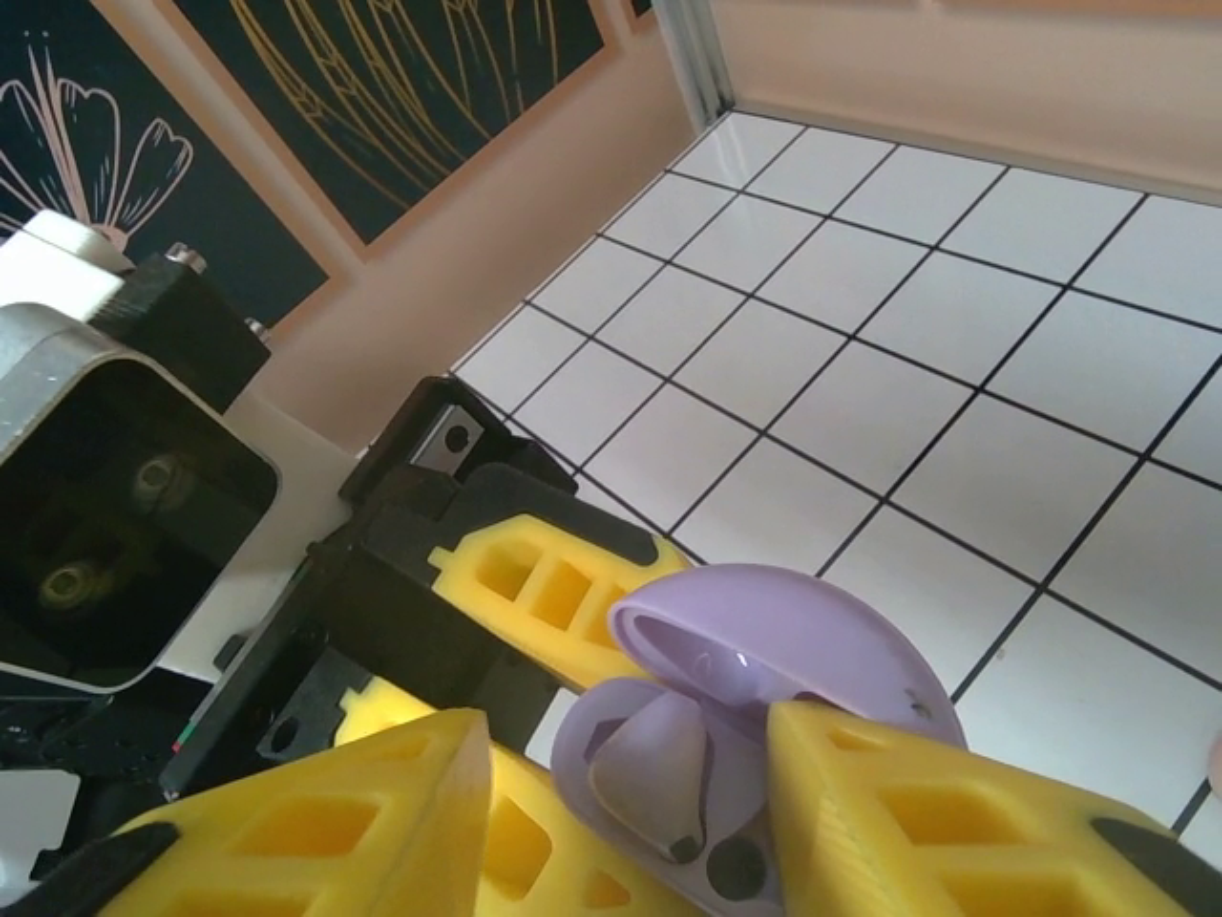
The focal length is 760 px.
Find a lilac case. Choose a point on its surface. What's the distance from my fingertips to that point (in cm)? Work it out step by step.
Where the fingertips would meet: pixel (627, 744), depth ~ 9.3 cm
Lilac case: pixel (739, 639), depth ~ 8.8 cm
Forward = object depth - fingertip depth = 8.8 - 9.3 = -0.5 cm
Right of the fingertips ~ 1.3 cm
Down from the fingertips ~ -1.4 cm
Total distance = sqrt(forward**2 + right**2 + down**2) = sqrt((-0.5)**2 + 1.3**2 + (-1.4)**2) = 2.0 cm
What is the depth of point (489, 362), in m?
0.69
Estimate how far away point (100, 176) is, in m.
0.53
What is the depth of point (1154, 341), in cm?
45.6
